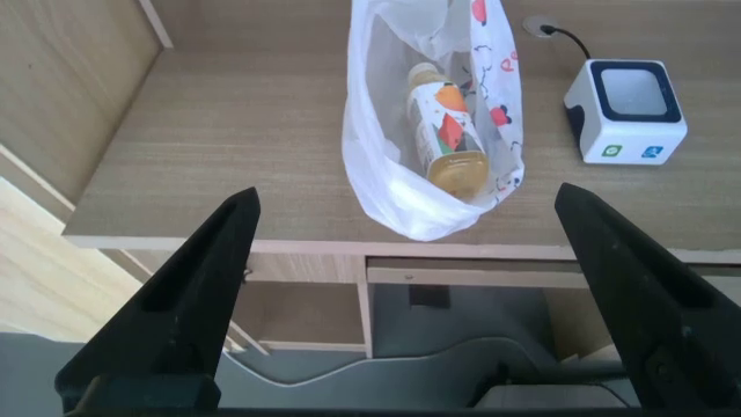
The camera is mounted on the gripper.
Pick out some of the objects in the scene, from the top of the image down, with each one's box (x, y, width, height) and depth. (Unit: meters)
white plastic bag: [343, 0, 181, 241]; 0.451 m
juice bottle: [408, 63, 81, 139]; 0.389 m

